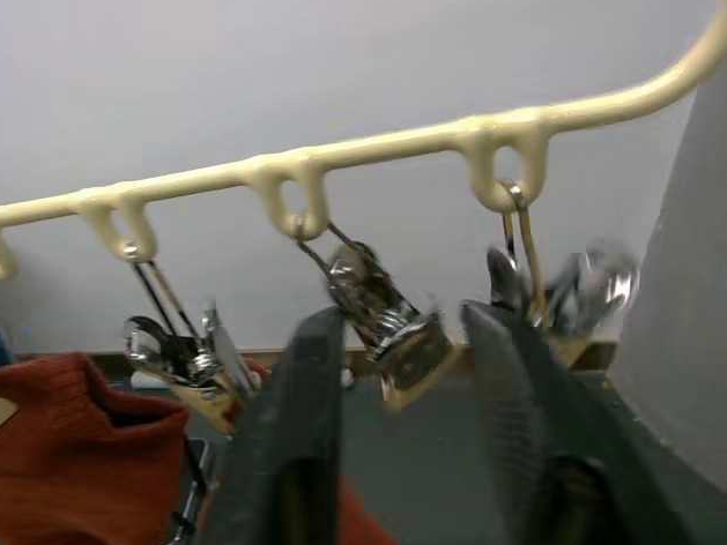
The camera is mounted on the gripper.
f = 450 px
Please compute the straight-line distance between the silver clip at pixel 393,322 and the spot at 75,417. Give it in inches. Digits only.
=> 3.7
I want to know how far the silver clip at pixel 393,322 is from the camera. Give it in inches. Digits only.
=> 4.5
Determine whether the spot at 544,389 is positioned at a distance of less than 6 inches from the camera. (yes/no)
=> Yes
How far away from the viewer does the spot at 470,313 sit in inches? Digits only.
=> 3.9
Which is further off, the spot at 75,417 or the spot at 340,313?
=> spot at 75,417
